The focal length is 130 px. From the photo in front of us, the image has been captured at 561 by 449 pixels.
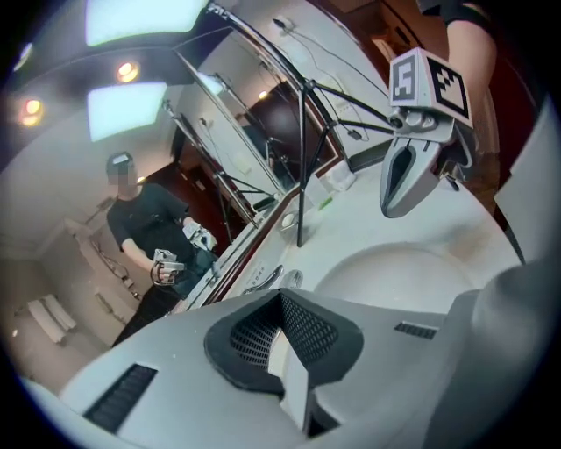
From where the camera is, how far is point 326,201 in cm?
58.5

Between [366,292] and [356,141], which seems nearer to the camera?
[366,292]

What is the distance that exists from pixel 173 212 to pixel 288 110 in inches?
39.20

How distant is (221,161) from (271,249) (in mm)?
849

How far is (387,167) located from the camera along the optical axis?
14.7cm

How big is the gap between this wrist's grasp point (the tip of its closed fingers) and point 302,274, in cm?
26.6

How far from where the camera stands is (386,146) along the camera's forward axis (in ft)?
1.630

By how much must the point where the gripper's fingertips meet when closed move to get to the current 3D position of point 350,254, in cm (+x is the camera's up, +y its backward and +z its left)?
(-2.8, -19.9, -17.3)

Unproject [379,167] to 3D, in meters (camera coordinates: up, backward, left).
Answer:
(0.283, -0.547, -0.505)

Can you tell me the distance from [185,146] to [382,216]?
1.921 m

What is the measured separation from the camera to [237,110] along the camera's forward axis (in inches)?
26.68

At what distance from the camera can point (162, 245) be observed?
0.668 meters

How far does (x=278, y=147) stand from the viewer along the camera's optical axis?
0.769 metres

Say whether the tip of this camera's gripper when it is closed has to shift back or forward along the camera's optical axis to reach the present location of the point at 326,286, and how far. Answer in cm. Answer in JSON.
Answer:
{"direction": "forward", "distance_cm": 17.7}

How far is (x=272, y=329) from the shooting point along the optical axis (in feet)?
0.295

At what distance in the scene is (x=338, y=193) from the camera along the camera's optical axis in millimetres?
602

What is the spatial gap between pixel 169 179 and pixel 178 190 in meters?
0.187

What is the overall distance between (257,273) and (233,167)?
33.12 inches

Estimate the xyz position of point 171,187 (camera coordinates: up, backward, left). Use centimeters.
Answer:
(43.3, -131.8, 130.9)

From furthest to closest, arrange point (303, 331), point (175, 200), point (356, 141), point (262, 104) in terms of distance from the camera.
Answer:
point (175, 200)
point (262, 104)
point (356, 141)
point (303, 331)

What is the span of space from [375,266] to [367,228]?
0.122 m

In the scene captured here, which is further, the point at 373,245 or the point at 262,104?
the point at 262,104

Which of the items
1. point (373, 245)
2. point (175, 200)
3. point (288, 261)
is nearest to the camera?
point (373, 245)

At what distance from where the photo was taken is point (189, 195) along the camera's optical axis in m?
1.480

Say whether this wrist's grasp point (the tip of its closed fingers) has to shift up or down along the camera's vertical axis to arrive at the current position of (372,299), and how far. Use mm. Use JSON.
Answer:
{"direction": "down", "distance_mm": 95}

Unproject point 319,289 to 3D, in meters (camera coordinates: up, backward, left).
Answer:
(-0.159, -0.287, -0.095)
